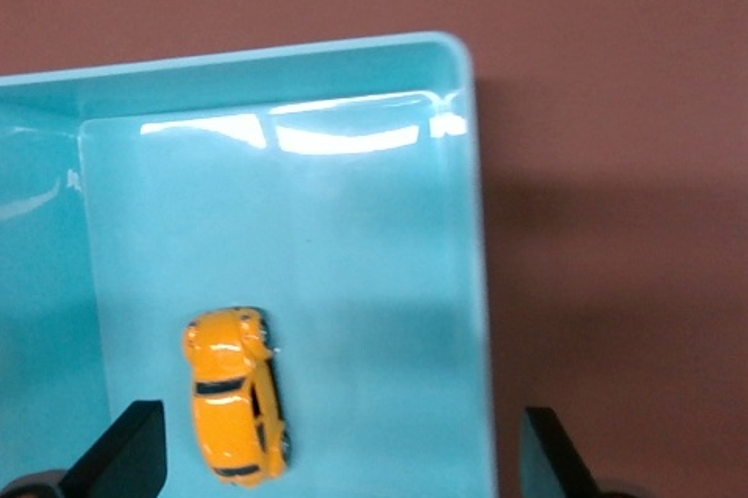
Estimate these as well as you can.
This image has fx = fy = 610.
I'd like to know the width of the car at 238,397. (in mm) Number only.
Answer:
49
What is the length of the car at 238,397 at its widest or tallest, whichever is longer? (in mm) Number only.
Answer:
103
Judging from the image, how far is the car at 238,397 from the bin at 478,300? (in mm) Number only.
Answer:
147
